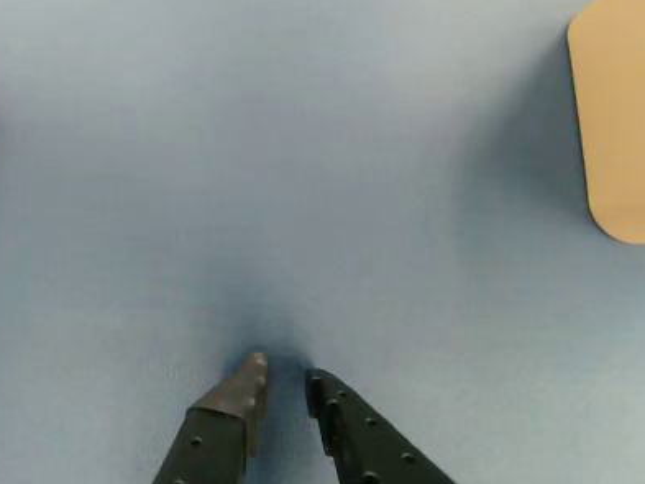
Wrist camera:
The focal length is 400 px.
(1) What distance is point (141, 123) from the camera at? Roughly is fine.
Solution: 13 centimeters
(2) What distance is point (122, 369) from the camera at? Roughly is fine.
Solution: 12 centimeters
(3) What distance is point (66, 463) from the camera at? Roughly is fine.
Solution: 11 centimeters
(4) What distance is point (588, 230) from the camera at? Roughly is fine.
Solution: 16 centimeters
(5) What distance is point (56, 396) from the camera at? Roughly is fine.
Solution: 12 centimeters
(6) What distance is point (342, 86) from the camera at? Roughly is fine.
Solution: 14 centimeters
